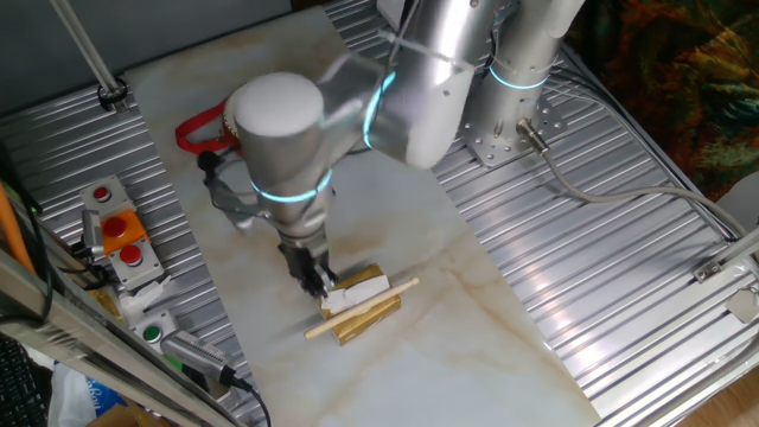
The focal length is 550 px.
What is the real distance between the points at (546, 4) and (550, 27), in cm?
5.8
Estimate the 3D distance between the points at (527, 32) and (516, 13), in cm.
3.9
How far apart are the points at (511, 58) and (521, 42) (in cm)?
4.4
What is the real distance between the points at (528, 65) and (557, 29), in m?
0.093
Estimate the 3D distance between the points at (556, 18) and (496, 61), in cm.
16.8
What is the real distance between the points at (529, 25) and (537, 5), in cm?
5.1
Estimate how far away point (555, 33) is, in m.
0.965
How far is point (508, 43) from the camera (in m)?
1.010
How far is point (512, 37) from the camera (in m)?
0.995
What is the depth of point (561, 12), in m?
0.899
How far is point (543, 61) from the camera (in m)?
1.025
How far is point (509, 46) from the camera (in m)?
1.013
